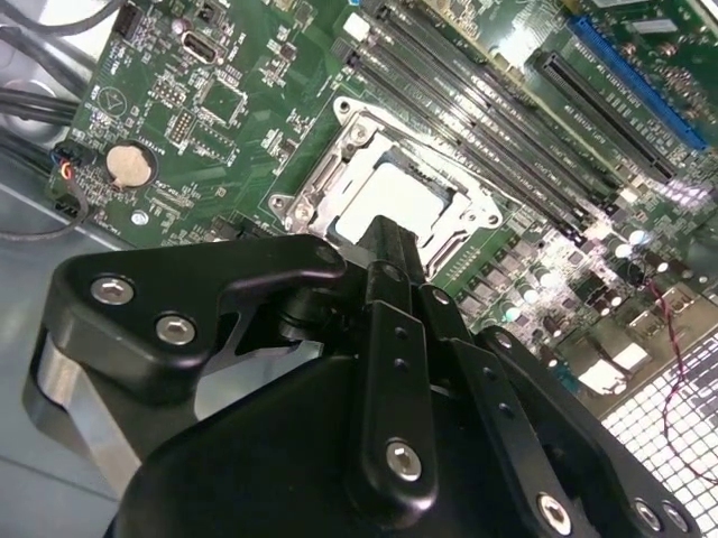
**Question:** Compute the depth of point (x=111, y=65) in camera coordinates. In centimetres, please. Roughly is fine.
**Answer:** 19 centimetres

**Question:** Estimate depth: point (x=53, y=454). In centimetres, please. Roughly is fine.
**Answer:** 14 centimetres

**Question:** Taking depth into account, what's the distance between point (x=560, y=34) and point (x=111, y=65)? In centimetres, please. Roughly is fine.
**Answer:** 20 centimetres

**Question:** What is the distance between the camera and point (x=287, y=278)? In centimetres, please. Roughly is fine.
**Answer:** 10 centimetres

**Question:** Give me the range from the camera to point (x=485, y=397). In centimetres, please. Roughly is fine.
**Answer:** 8 centimetres

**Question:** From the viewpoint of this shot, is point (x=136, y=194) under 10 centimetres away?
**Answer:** no

